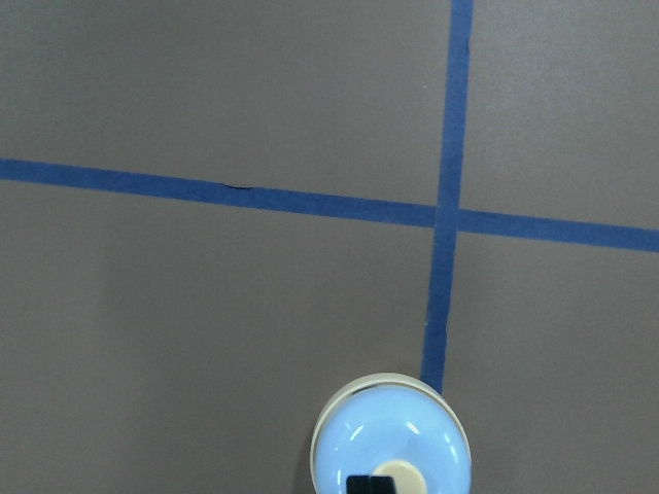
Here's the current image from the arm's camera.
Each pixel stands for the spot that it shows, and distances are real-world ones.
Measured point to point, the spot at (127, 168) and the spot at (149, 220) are 2.7 centimetres apart.
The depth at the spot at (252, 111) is 21.9 centimetres.
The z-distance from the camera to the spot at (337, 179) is 21.4 centimetres.
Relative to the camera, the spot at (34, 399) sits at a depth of 21.0 centimetres.
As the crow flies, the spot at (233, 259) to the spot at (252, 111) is 6.9 centimetres.
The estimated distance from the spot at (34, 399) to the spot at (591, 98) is 28.3 centimetres.
